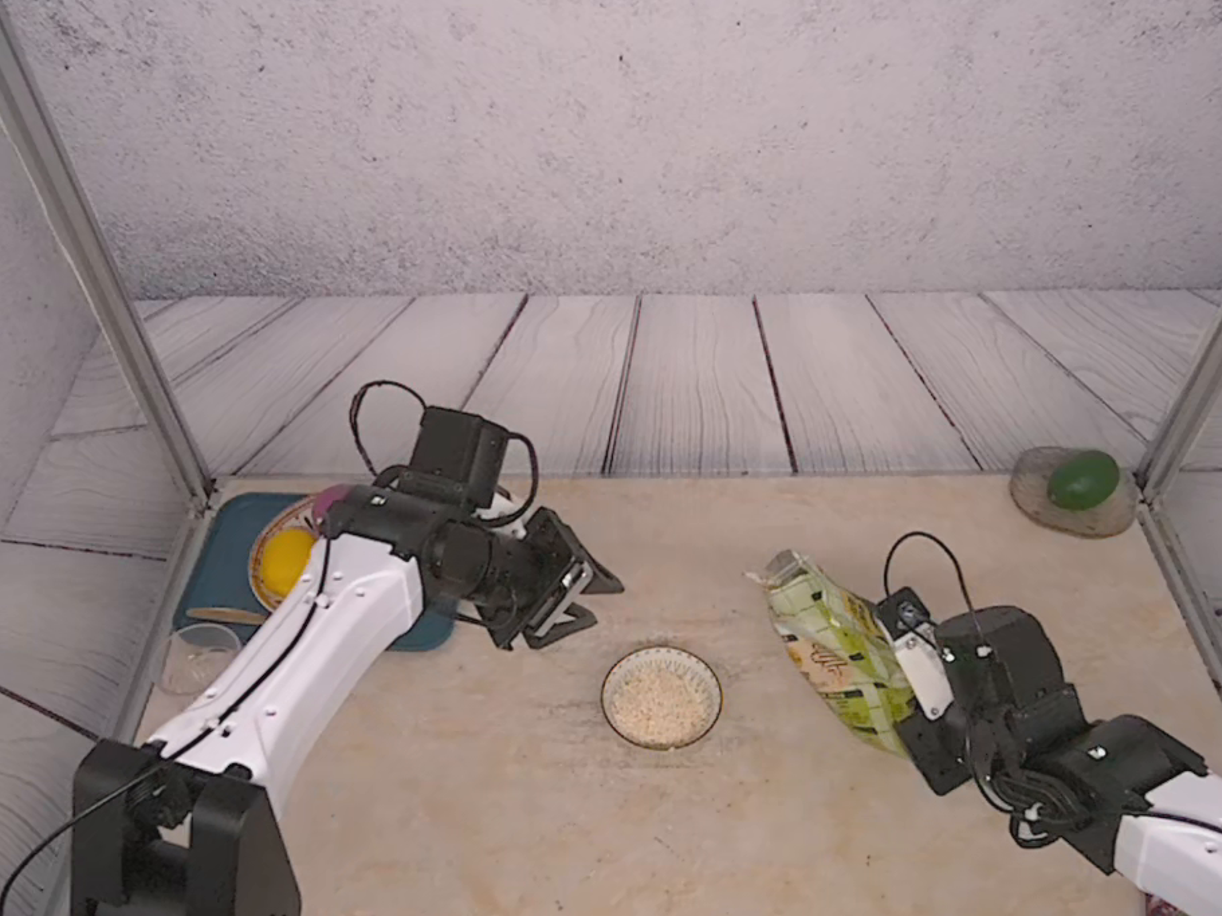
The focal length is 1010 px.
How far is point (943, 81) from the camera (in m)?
0.911
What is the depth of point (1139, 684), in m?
1.053
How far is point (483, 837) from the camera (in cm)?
94.1
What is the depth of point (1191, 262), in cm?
105.1
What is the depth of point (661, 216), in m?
1.010
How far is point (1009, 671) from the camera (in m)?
0.617
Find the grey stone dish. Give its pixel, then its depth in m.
(1029, 478), 1.220 m
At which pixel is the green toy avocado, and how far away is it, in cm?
(1080, 480), 117.1 cm
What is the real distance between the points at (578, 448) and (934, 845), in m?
0.606
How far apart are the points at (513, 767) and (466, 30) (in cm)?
67.5
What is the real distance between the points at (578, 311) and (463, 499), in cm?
46.5
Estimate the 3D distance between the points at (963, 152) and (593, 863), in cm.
75.3
